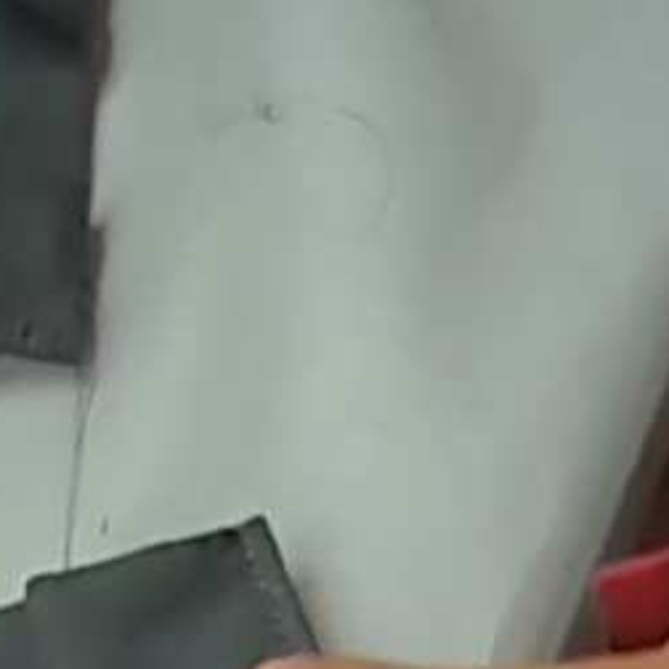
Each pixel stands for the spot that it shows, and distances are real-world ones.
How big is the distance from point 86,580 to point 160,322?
0.252 ft

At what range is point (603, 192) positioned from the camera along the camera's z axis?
42.2cm

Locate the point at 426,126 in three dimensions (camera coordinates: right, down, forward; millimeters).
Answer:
(24, -55, 424)

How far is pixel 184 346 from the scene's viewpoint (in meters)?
0.384

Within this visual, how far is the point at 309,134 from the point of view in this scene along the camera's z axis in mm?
425

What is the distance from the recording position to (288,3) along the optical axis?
0.449 m

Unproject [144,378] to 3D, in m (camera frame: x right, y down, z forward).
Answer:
(-0.045, 0.010, 0.381)

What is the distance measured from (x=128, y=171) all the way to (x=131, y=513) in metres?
0.099

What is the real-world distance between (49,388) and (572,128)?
0.162 meters

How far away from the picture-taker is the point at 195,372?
37.9cm

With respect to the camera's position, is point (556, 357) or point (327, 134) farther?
point (327, 134)

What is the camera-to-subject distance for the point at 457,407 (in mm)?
374

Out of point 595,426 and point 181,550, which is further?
point 595,426

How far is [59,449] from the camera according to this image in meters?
0.375

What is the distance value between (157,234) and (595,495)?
0.413 feet

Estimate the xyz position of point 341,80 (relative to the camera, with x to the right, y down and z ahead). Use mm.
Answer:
(2, -69, 432)

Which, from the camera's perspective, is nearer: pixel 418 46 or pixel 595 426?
pixel 595 426

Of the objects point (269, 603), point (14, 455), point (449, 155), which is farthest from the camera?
point (449, 155)

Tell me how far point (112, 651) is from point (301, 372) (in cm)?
8.1

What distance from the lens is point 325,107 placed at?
0.429 metres

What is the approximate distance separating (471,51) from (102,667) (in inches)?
8.03

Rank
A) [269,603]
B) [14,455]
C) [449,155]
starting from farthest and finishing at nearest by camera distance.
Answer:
1. [449,155]
2. [14,455]
3. [269,603]

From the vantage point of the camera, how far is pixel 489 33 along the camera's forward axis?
452 mm
